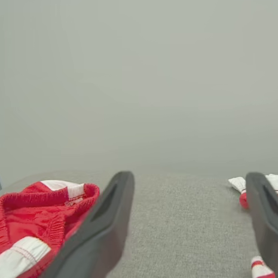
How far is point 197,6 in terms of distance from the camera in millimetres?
608

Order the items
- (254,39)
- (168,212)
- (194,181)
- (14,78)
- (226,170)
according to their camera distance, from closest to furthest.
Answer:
(168,212), (194,181), (254,39), (226,170), (14,78)

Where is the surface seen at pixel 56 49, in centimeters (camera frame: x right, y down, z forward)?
(-18.3, -20.4, 73.8)

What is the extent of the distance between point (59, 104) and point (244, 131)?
461 mm

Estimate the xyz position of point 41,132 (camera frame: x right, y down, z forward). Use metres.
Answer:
(-0.250, -0.015, 0.840)

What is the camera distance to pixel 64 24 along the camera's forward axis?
71.0 cm

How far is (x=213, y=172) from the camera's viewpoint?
723mm

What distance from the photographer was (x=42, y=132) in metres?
0.84

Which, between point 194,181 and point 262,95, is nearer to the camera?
point 194,181

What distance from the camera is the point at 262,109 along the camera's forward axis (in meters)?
0.63

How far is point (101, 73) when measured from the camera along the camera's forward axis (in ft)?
2.38

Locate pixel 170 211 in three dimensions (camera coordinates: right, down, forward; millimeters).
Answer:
(38, 86, 347)

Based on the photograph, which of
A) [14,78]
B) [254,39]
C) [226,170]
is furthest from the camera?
[14,78]

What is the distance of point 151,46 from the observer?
0.67 meters

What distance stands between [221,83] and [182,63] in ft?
0.32

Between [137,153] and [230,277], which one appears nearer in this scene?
[230,277]

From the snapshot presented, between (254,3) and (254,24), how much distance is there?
4.0 centimetres

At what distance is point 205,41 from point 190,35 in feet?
0.11

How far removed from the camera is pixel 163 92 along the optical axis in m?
0.70

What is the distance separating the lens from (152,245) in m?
0.29

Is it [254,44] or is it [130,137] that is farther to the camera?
[130,137]

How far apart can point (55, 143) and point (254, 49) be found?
555 millimetres
